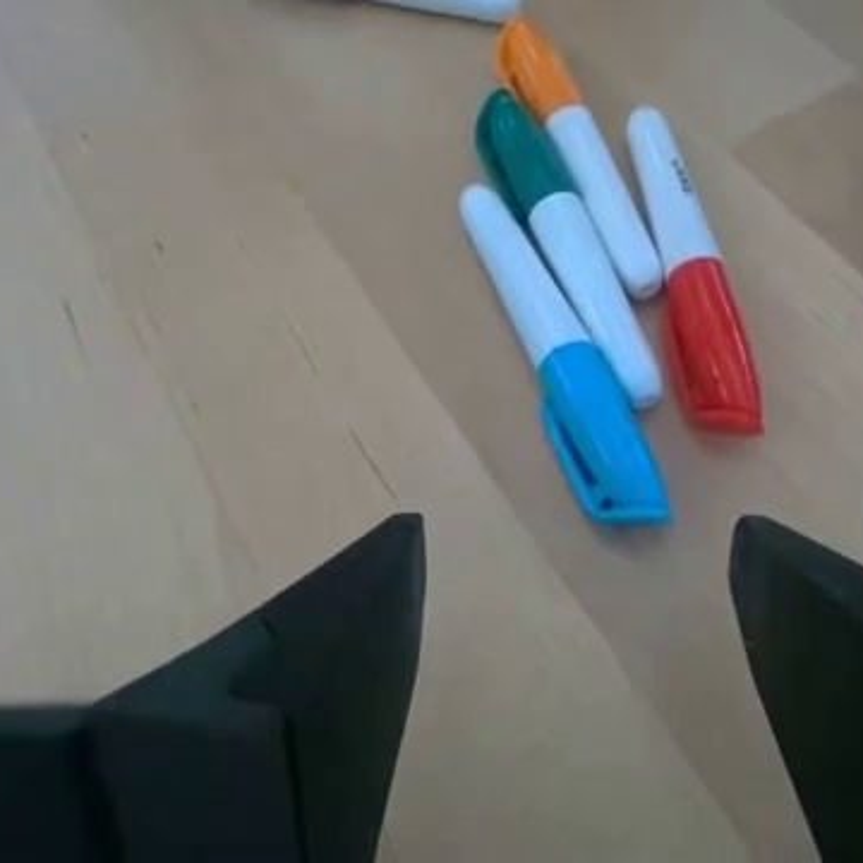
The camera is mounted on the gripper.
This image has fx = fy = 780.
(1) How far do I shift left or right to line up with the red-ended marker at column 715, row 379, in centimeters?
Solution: Right by 3cm.
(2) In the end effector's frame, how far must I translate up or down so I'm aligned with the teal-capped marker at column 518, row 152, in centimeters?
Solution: Up by 5cm.
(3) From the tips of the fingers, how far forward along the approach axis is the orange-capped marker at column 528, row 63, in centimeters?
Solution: 11cm.
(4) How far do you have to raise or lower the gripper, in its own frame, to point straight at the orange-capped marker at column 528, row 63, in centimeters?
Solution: Up by 7cm.
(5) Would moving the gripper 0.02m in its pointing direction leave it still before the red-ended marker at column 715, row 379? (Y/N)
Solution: Y.
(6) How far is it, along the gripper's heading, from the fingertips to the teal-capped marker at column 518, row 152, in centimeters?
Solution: 9cm.
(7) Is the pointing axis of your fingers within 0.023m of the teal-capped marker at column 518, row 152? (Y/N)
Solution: N.
